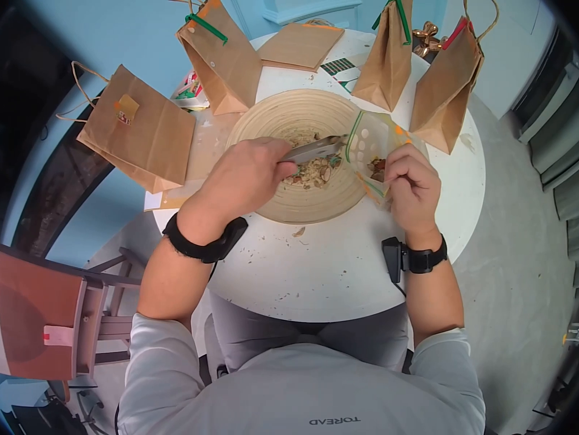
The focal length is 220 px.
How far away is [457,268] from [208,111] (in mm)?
1133

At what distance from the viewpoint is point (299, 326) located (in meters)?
0.55

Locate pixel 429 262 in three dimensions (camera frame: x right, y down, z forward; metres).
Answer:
(0.201, 0.064, 0.269)

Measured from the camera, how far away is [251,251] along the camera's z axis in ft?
1.31

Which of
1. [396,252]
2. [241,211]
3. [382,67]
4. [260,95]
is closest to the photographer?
[241,211]

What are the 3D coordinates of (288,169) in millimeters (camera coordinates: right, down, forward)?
(0, -64, 293)

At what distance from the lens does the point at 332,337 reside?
0.46 metres

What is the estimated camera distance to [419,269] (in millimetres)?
280

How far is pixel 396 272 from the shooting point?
31.4 centimetres

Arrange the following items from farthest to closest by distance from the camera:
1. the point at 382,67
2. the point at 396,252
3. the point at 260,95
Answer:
the point at 260,95 > the point at 382,67 > the point at 396,252

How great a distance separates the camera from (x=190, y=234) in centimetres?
23.0

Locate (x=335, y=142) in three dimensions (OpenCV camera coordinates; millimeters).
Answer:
(65, -105, 294)

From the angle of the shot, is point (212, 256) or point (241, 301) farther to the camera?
point (241, 301)

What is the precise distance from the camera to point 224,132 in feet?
1.59

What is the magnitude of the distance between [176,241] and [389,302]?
1.129 ft

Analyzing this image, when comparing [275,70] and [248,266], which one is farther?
[275,70]

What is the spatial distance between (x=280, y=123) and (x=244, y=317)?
426 millimetres

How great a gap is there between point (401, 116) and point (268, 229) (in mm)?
394

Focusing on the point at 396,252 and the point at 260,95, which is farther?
the point at 260,95

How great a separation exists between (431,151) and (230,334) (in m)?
0.61

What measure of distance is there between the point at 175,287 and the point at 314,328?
16.87 inches

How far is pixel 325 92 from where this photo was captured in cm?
42.2

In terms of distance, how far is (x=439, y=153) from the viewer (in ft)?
1.28
